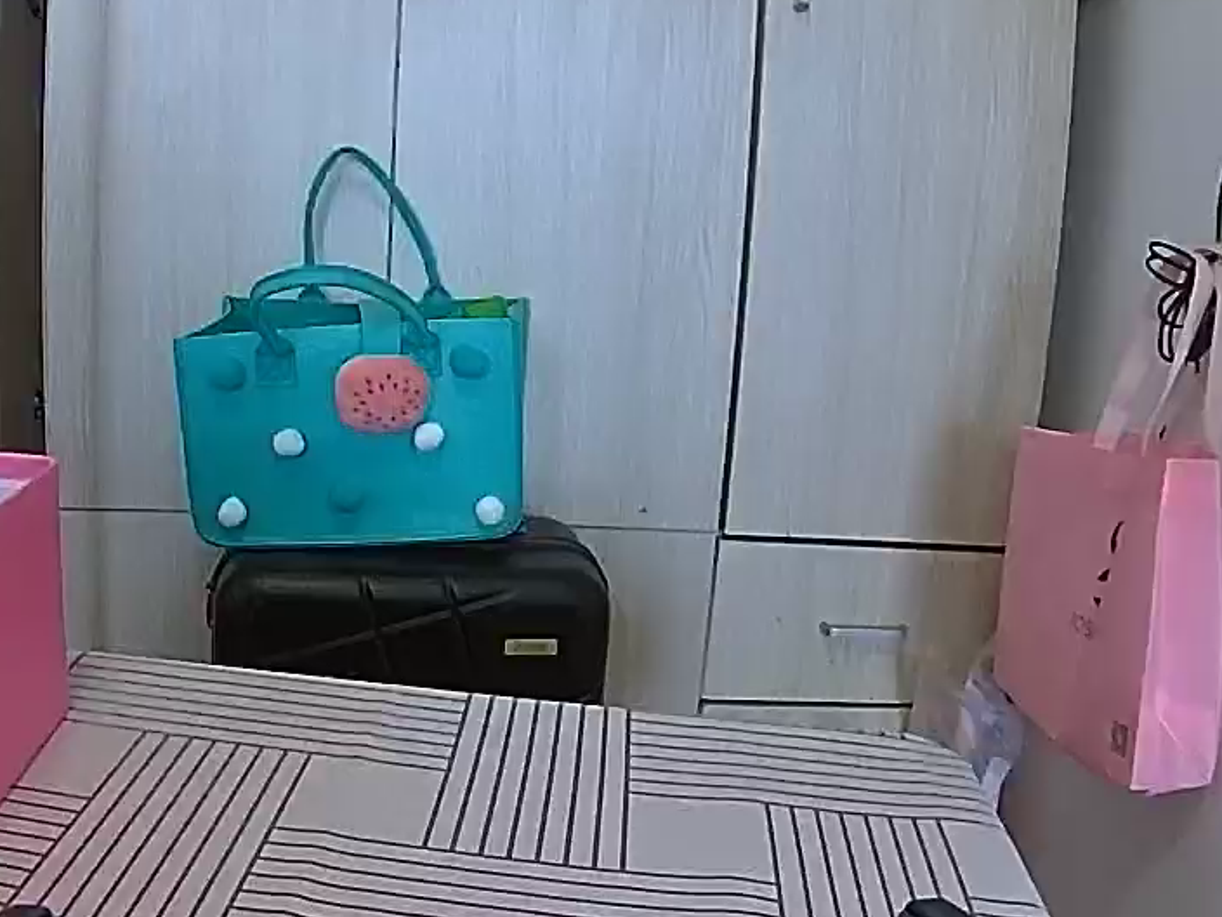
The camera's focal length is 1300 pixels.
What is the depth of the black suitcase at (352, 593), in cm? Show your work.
True size: about 35.4 cm
Opposite edges: (209, 583), (610, 613)
Size in pixels = sqrt((610 - 209)^2 + (613 - 583)^2) = 402 px
Distance from the camera = focal length * true size / size in pixels = 1300 * 35.4 / 402 = 114.5 cm
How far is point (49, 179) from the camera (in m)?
1.20
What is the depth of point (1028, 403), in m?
1.30
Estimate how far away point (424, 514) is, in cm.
114.7
